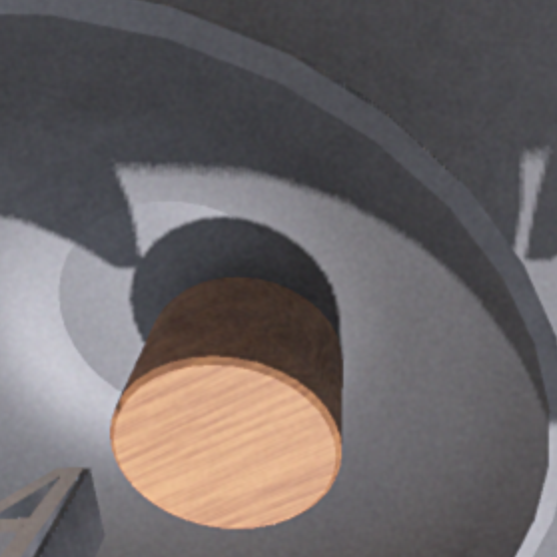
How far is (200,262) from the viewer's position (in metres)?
0.145

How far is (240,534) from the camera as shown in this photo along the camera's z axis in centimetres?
16.1

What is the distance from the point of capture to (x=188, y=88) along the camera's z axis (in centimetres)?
11.1

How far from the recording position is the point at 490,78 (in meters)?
0.125

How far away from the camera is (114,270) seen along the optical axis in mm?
148

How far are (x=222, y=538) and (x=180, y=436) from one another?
5.3 cm

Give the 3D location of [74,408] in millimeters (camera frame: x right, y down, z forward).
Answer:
(-50, 33, 165)

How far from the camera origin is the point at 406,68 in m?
0.126

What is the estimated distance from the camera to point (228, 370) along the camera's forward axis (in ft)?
0.379

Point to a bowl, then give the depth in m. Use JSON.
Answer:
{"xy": [44, 286], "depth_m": 0.151}

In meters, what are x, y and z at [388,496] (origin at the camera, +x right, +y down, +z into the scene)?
(0.025, 0.050, 0.145)

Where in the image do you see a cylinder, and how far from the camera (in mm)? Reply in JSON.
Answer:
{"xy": [234, 406], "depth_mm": 119}

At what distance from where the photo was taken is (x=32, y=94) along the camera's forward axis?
115 millimetres
